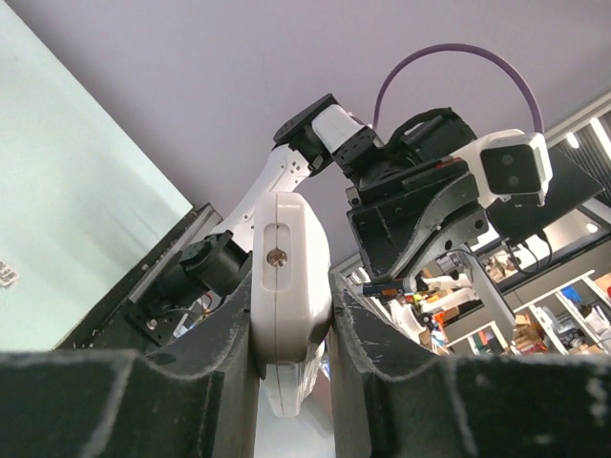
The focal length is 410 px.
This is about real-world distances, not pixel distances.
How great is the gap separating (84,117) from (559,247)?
16.911 feet

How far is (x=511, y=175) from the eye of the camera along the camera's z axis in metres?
0.320

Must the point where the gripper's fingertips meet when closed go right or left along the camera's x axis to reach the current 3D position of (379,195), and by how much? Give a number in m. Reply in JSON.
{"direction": "right", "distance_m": 0.062}

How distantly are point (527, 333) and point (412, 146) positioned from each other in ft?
15.181

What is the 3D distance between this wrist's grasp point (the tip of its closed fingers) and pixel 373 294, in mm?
127

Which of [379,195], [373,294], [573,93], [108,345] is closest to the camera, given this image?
[373,294]

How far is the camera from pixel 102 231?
2.014 feet

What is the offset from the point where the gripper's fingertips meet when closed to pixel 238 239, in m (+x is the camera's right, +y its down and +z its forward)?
(-0.095, -0.003, 0.451)

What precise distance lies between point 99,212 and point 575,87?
0.859m

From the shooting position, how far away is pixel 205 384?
0.054 m

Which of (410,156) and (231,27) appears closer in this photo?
(410,156)

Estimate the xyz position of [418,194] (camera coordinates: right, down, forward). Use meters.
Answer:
(0.086, -0.026, 0.313)

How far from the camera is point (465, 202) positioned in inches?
12.24

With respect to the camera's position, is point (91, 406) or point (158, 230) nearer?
point (91, 406)

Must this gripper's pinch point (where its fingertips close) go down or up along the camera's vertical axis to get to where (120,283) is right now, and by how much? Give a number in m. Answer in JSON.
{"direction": "down", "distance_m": 0.060}

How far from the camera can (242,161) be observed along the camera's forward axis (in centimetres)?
86.0

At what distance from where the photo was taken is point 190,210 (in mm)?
851

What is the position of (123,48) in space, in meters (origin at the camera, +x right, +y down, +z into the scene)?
(-0.347, -0.345, 0.774)

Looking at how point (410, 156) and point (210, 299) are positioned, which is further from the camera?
point (210, 299)

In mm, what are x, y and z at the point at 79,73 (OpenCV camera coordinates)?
(-444, -305, 797)

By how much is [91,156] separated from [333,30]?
0.481 m

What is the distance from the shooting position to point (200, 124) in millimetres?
830

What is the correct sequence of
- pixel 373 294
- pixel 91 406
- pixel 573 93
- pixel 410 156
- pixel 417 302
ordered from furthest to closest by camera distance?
1. pixel 417 302
2. pixel 573 93
3. pixel 410 156
4. pixel 373 294
5. pixel 91 406

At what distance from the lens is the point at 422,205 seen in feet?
1.027

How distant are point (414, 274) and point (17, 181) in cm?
53.4

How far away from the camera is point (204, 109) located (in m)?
0.816
